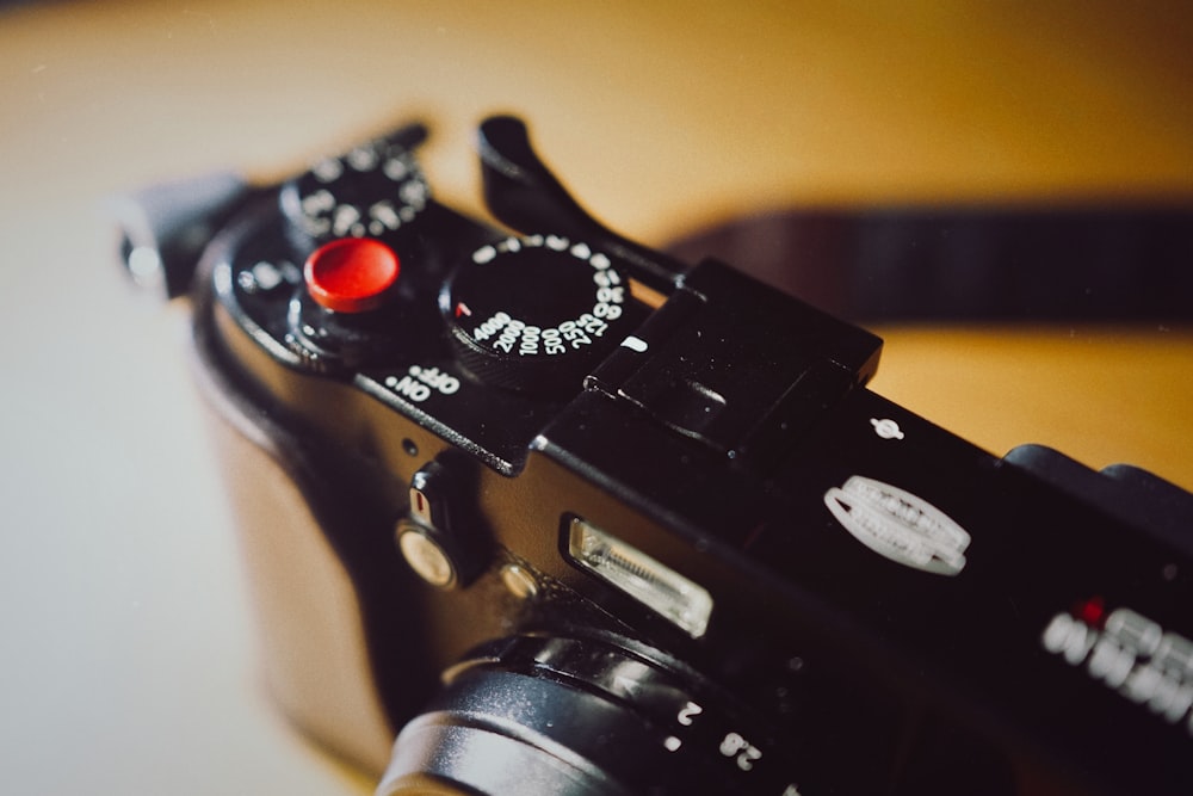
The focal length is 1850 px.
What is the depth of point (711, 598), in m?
0.163
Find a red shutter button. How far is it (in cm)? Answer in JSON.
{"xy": [351, 273], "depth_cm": 18.3}
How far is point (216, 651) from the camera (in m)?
0.242
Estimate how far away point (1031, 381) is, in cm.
25.7
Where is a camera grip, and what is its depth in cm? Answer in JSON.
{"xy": [294, 573], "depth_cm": 19.8}
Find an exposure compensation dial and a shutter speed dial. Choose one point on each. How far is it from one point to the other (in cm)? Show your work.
Exposure compensation dial: at (357, 193), depth ≈ 19.4 cm
Shutter speed dial: at (538, 312), depth ≈ 17.8 cm
Gap in the image plane ≈ 2.3 cm
Depth gap = 19.4 - 17.8 = 1.6 cm
Straight-line distance = √(gap in the image plane² + depth gap²) = √(2.3² + 1.6²) = 2.8 cm
